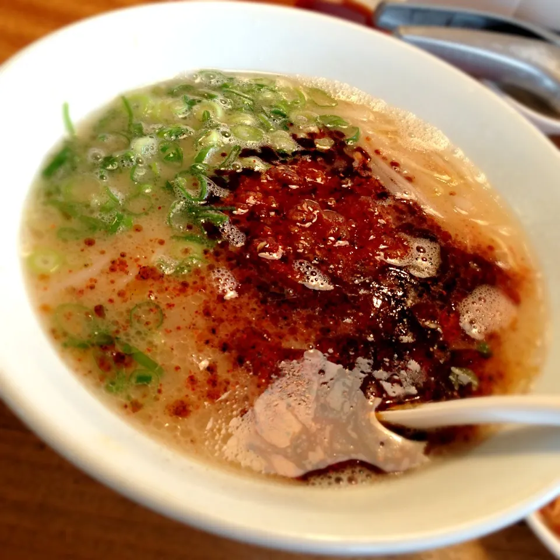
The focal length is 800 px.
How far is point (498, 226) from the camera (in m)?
0.246
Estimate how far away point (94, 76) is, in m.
0.241
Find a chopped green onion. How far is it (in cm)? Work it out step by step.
Pixel: (174, 133)
Endpoints: (157, 134), (192, 131)
Size in the image = sqrt((192 - 157)^2 + (134 - 131)^2) = 35 px
Physical size: about 1.1 cm
Distance = focal length * physical size / size in the image = 800 * 1.1 / 35 = 25.1 cm
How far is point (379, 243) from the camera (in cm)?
23.4
